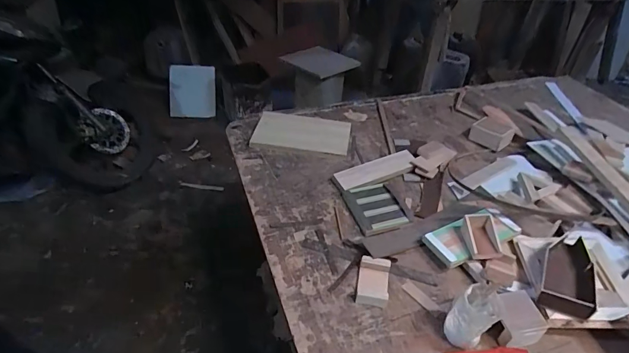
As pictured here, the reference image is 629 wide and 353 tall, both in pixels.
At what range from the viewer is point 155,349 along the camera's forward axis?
4.195ft

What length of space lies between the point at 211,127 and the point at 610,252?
176.5 cm

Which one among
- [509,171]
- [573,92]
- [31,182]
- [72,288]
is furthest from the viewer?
[31,182]

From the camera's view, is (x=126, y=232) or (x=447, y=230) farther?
(x=126, y=232)

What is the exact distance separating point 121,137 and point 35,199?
42.7 centimetres

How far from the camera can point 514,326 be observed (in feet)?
1.801

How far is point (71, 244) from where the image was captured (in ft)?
5.139

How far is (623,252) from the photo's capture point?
0.690m

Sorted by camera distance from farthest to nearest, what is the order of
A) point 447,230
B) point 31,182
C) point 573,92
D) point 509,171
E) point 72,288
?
1. point 31,182
2. point 72,288
3. point 573,92
4. point 509,171
5. point 447,230

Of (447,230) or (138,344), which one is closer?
(447,230)

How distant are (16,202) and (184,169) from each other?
69.4cm

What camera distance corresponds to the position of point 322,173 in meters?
0.858

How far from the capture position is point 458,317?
0.542 metres

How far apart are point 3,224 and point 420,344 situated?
170.4cm

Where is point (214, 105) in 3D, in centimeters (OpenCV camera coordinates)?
(-59.0, -42.2, 228.9)

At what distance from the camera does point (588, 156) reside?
79.2cm

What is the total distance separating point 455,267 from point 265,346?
904mm

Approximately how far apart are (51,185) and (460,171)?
166.0cm

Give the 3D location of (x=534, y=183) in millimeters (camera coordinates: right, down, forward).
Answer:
(472, 14, 804)

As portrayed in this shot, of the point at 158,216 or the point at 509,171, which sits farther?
the point at 158,216

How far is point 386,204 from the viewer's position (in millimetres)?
775

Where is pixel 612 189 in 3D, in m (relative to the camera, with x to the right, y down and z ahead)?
(0.597, 0.026, 0.748)

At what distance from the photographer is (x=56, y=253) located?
1.527 metres
